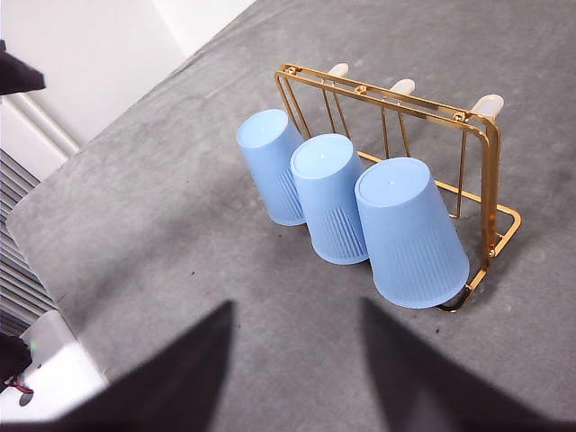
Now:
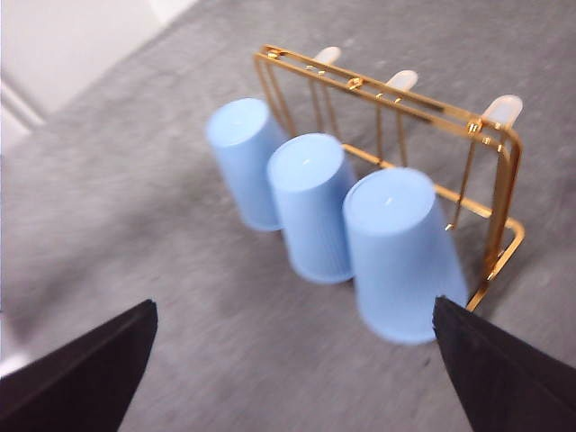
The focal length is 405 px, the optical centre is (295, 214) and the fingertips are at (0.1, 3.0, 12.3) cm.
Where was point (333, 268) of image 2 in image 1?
[350, 251]
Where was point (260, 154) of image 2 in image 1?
[283, 155]
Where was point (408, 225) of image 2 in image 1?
[409, 198]
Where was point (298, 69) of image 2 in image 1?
[313, 81]
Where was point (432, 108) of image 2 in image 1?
[427, 107]
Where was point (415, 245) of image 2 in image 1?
[416, 216]
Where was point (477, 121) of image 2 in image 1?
[461, 114]
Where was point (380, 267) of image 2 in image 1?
[388, 239]
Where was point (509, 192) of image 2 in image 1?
[494, 173]
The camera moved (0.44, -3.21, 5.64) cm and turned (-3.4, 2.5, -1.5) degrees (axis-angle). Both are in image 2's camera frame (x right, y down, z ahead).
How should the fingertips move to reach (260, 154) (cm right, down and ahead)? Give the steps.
In image 1: (283, 155)
Lens distortion: small
Corrected for the turn = (283, 155) rotated by (3.4, -2.5, 1.5) degrees = (267, 130)
Disparity in y = 130 - 154 = -24 px
Pixels from centre = 130 - 214 = -84 px
Depth = (focal length · move down - pixels from centre · move ahead) / disparity = (405 · (-3.21) - (-84) · 5.64) / (-24) = (-1300.05 - (-473.76)) / (-24) = -826.29 / (-24) = 34.4 cm
Right of the camera = (x - centre x) · depth / focal length = (260 - 295) · 34.4 / 405 = -3.0 cm
Down from the camera = (y - centre y) · depth / focal length = (154 - 214) · 34.4 / 405 = -5.1 cm
From the fingertips = (right, down, depth) - fingertips = (-3.0, -5.1, 34.4) - (0.1, 3.0, 12.3) = (-3.1, -8.1, 22.1) cm
Would the fingertips close on that exact spot? no
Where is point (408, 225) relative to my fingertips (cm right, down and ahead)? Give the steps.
In image 1: (409, 198)
Lens distortion: small
Corrected for the turn = (409, 198) rotated by (3.4, -2.5, 1.5) degrees = (391, 177)
Disparity in y = 177 - 225 = -48 px
Pixels from centre = 177 - 214 = -37 px
Depth = (focal length · move down - pixels from centre · move ahead) / disparity = (405 · (-3.21) - (-37) · 5.64) / (-48) = (-1300.05 - (-208.68)) / (-48) = -1091.37 / (-48) = 22.7 cm
Right of the camera = (x - centre x) · depth / focal length = (408 - 295) · 22.7 / 405 = 6.3 cm
Down from the camera = (y - centre y) · depth / focal length = (225 - 214) · 22.7 / 405 = 0.6 cm
From the fingertips = (right, down, depth) - fingertips = (6.3, 0.6, 22.7) - (0.1, 3.0, 12.3) = (6.2, -2.4, 10.4) cm
Would the fingertips close on that exact spot? no
